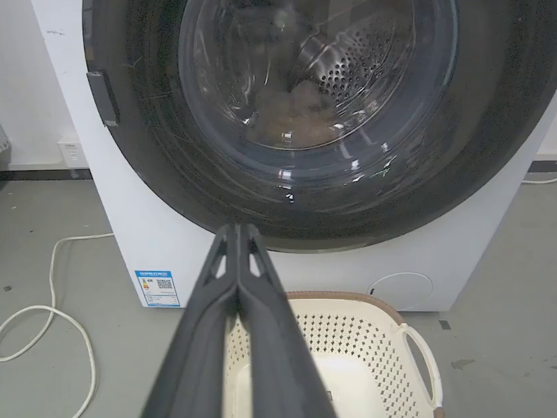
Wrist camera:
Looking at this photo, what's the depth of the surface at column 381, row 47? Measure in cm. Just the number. 39.2
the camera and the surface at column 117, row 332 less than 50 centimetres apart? No.
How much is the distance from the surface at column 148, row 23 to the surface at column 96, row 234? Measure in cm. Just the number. 70.0
